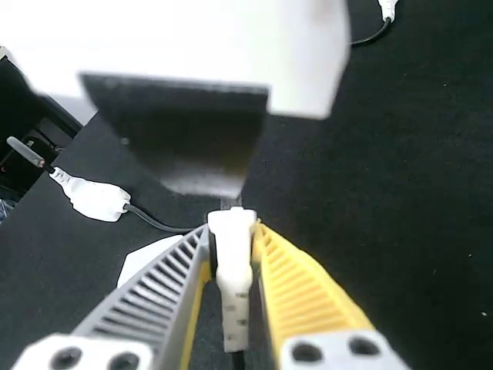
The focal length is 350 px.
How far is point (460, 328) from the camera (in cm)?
15.4
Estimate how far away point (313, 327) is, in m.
0.082
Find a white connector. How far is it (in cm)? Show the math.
Pixel: (233, 286)
Edge pixels: (232, 207), (232, 351)
Apparent size = 351 - 207 = 144 px
Actual size: about 4.5 cm
Depth = focal length * actual size / apparent size = 350 * 4.5 / 144 = 10.9 cm
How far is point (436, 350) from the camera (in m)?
0.153
